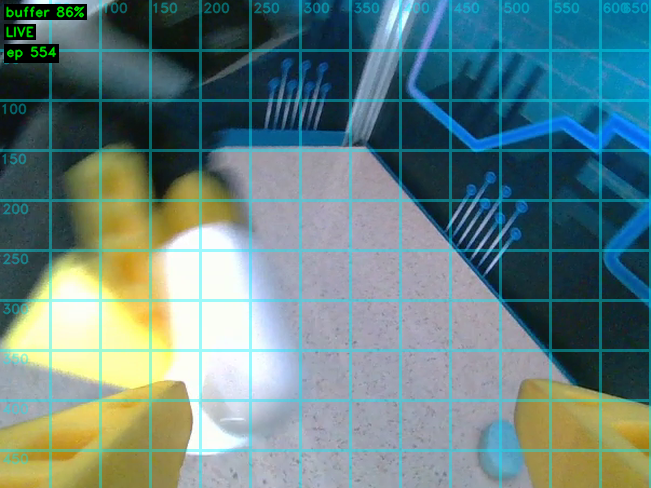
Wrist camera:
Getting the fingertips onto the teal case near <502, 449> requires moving 16 cm right, 31 cm down and 23 cm forward.
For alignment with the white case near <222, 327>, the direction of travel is left.
